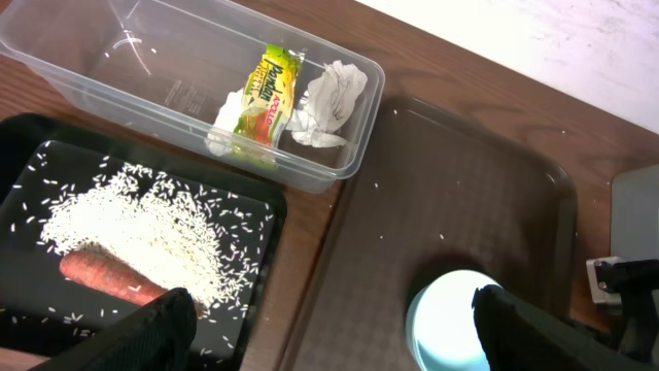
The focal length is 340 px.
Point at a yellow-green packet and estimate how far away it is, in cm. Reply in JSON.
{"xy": [266, 93], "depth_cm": 35.5}
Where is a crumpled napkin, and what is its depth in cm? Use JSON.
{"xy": [330, 103], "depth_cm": 35.7}
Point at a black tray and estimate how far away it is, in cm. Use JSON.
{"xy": [53, 144], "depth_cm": 33.9}
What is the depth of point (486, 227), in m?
0.41
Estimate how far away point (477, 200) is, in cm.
42.4
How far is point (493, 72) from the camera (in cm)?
49.8
